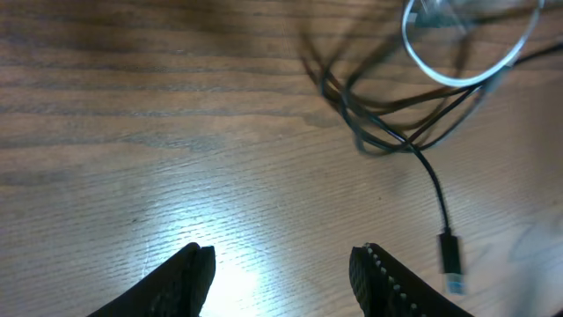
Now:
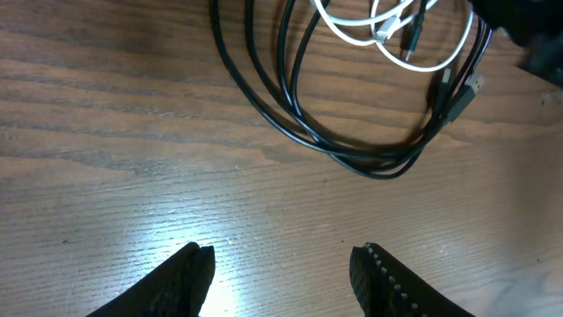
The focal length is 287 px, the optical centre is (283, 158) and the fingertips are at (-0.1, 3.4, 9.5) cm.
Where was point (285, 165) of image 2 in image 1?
[325, 129]
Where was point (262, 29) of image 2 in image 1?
out of view
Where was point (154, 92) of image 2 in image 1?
[200, 69]
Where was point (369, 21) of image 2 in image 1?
out of view
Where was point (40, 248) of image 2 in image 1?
[113, 229]
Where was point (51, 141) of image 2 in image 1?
[112, 126]
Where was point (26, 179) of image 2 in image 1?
[94, 164]
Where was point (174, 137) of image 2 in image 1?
[222, 112]
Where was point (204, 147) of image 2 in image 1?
[250, 119]
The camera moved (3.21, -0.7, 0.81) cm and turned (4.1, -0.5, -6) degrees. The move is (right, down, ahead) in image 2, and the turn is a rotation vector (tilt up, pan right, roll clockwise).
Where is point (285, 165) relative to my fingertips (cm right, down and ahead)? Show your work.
Match in image 1: (325, 129)
Lens distortion: small
Corrected for the turn = (325, 129) rotated by (-4.1, 0.5, 6) degrees = (329, 154)
Shift in x = 329 − 285 = 44 px
Pixels from centre = 329 − 283 = 46 px
Depth = (focal length × move right − pixels from centre × move ahead) / shift = (287 × 3.21 − 46 × 0.81) / 44 = (921.27 − 37.26) / 44 = 884.01 / 44 = 20.1 cm
Right of the camera = (x − centre x) × depth / focal length = (285 − 283) × 20.1 / 287 = 0.1 cm
Down from the camera = (y − centre y) × depth / focal length = (165 − 158) × 20.1 / 287 = 0.5 cm
From the fingertips = (right, down, depth) − fingertips = (0.1, 0.5, 20.1) − (-0.1, 3.4, 9.5) = (0.2, -2.9, 10.6) cm
Is that point where the fingertips would close? no
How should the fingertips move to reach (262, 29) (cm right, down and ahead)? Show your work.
Match in image 1: out of view, so can't triangulate
Depth by eye ≈ 17.9 cm
Right of the camera = (x − centre x) × depth / focal length = (262 − 283) × 17.9 / 287 = -1.3 cm
Down from the camera = (y − centre y) × depth / focal length = (29 − 158) × 17.9 / 287 = -8.0 cm
From the fingertips = (right, down, depth) − fingertips = (-1.3, -8.0, 17.9) − (-0.1, 3.4, 9.5) = (-1.2, -11.4, 8.4) cm
Is that point where the fingertips would close? no
